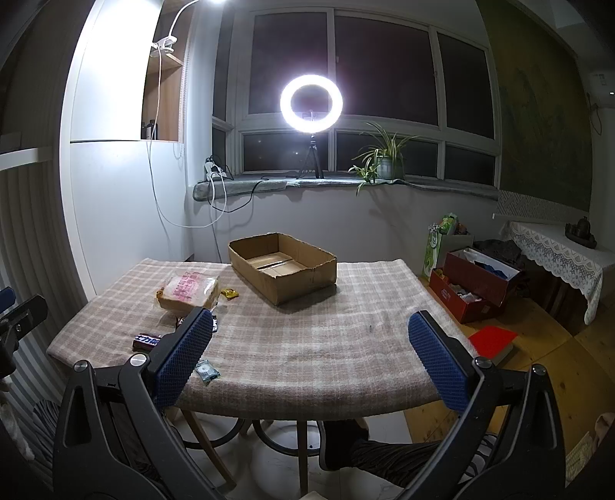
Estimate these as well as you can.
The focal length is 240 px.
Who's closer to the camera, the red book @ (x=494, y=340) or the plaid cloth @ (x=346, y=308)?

The plaid cloth is closest.

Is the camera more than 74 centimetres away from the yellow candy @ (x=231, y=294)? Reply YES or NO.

NO

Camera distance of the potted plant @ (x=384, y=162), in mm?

Somewhere near 886 millimetres.

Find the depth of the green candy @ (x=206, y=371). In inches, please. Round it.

Its depth is about 10 inches.

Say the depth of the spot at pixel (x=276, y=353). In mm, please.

It's roughly 320 millimetres from the lens.

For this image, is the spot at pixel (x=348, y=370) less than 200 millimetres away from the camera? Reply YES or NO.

NO

